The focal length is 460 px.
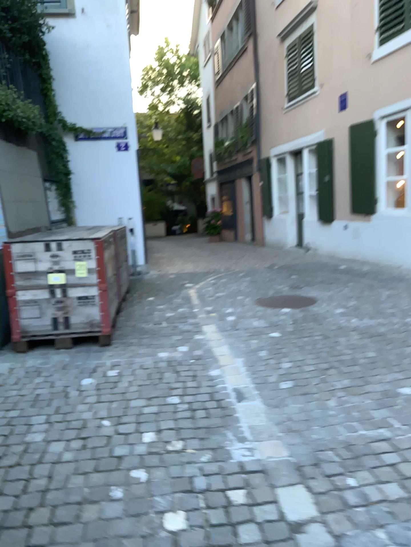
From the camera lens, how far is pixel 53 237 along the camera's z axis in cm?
386

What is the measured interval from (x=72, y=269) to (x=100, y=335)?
0.63 meters

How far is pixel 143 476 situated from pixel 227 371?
1.27m

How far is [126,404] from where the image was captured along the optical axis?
2.81 metres

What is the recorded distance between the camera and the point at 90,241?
389 cm

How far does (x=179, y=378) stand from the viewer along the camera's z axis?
318 centimetres

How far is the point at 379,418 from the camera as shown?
2.46 m

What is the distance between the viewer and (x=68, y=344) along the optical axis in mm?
4035

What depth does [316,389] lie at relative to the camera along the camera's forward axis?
2.88 m

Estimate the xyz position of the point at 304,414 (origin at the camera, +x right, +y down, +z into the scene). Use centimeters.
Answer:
(56, 83, 258)

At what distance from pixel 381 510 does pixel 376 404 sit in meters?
0.90

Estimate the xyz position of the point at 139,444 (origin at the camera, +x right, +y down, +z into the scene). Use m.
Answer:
(-0.34, 0.91, 2.35)

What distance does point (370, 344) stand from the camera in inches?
138

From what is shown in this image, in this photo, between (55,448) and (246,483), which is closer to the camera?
(246,483)

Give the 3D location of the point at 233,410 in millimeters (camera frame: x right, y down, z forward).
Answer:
(169, 839, 2684)

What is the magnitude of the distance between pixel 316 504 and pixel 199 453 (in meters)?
0.63

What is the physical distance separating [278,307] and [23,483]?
10.6ft

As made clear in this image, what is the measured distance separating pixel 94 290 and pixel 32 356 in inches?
28.9

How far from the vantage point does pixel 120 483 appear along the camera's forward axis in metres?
2.05
